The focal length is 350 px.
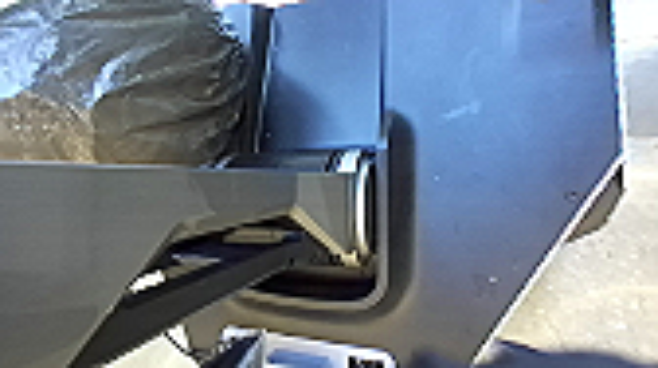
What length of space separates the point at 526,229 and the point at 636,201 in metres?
0.347

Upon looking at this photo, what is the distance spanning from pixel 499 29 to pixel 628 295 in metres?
0.465

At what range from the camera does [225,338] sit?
0.467 metres

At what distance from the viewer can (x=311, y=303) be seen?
0.398 m

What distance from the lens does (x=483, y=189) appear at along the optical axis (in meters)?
0.366

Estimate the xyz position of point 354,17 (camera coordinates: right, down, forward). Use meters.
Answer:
(0.038, -0.233, 0.495)

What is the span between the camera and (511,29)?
379 millimetres

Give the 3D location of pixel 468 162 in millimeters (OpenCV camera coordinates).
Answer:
(148, -23, 374)

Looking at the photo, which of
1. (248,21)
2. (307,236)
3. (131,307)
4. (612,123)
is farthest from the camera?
(248,21)

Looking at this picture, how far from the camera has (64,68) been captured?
286 mm

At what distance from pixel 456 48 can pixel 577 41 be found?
115mm

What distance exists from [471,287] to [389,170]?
0.482 feet

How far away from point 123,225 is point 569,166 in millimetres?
380

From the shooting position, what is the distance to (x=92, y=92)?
0.292m

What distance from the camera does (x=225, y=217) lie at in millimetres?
190

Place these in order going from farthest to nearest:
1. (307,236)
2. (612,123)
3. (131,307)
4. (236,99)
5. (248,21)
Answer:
(248,21) → (236,99) → (612,123) → (307,236) → (131,307)

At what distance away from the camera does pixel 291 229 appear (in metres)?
0.296

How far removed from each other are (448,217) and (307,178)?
0.176m

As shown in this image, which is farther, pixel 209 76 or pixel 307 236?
pixel 209 76

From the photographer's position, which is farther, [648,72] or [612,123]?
[648,72]

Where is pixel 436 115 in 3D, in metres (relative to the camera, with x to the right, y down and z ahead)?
(0.120, -0.076, 0.390)

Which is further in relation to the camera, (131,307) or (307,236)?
(307,236)

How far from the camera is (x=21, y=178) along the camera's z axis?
0.102 meters
